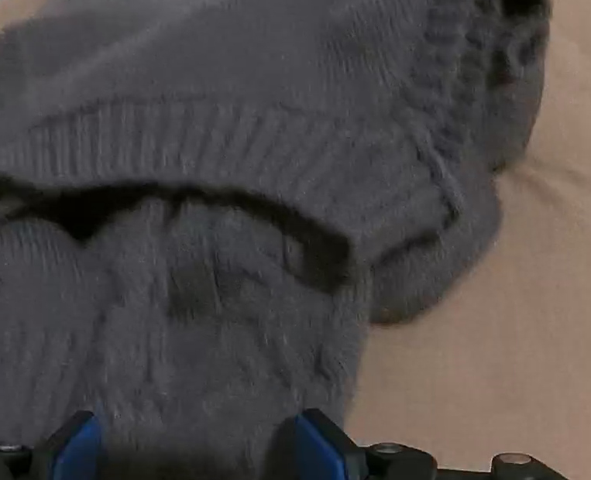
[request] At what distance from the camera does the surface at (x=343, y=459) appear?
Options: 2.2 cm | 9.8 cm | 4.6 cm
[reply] 9.8 cm
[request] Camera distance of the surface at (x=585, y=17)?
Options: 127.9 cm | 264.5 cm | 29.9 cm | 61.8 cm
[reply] 29.9 cm
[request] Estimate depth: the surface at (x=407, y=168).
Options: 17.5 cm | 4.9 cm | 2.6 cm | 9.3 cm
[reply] 17.5 cm
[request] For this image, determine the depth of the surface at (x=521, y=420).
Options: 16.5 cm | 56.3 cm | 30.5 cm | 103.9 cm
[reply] 16.5 cm
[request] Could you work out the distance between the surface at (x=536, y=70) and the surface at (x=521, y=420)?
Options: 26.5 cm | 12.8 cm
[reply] 12.8 cm
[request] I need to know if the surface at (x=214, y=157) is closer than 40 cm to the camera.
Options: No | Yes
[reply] Yes
